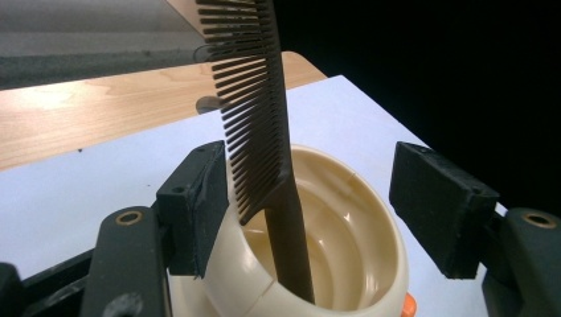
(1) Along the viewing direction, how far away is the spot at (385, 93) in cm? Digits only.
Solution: 113.1
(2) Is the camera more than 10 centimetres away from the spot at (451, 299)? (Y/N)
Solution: Y.
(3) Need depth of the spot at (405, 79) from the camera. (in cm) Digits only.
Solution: 106.9
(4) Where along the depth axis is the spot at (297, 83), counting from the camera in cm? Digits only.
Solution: 45.0
